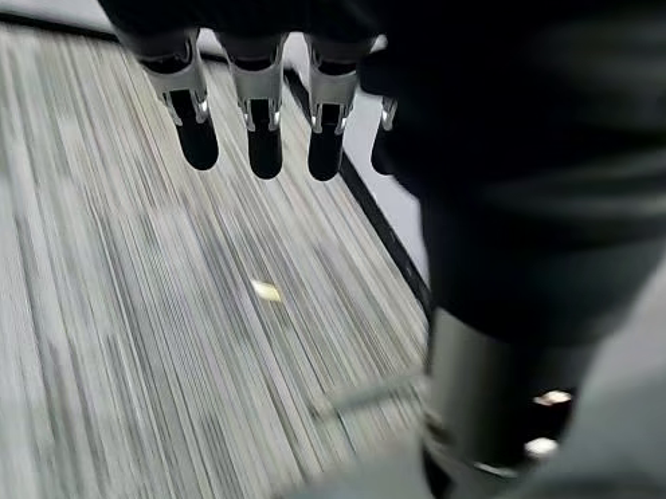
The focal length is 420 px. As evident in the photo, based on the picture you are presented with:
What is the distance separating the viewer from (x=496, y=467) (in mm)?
95

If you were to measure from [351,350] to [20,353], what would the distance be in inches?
18.84

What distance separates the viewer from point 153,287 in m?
0.615

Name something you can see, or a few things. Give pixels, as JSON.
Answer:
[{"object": "grey striped floor", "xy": [86, 315]}]

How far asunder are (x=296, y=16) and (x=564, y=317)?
0.068 metres

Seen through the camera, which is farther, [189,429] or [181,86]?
[189,429]

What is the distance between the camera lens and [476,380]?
0.083 meters

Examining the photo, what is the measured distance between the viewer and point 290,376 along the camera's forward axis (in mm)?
647

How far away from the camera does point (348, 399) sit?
67.7 cm

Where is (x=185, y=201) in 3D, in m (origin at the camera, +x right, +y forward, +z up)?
(-0.263, 0.743, 0.085)

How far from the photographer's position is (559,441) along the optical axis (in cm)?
9.0

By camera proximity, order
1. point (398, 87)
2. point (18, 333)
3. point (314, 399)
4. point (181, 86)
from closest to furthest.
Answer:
1. point (398, 87)
2. point (181, 86)
3. point (18, 333)
4. point (314, 399)

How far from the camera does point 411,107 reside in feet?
0.216

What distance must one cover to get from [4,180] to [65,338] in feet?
0.860

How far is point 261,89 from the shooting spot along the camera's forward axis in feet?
0.526

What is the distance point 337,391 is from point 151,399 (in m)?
0.285

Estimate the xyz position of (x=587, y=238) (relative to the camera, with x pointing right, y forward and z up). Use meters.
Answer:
(0.037, 0.062, 0.002)

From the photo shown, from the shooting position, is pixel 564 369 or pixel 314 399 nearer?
pixel 564 369
